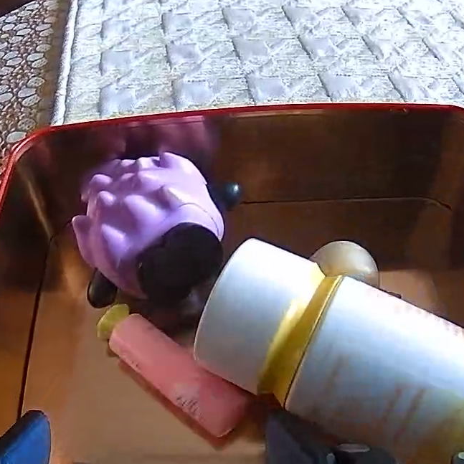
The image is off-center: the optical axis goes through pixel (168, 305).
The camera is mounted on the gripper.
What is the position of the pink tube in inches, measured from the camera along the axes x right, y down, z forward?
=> (0.3, 1.2, 6.9)
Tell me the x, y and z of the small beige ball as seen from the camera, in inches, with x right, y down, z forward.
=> (2.4, -0.4, 6.7)
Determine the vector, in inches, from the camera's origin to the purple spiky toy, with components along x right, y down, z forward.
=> (-0.2, -1.0, 7.0)
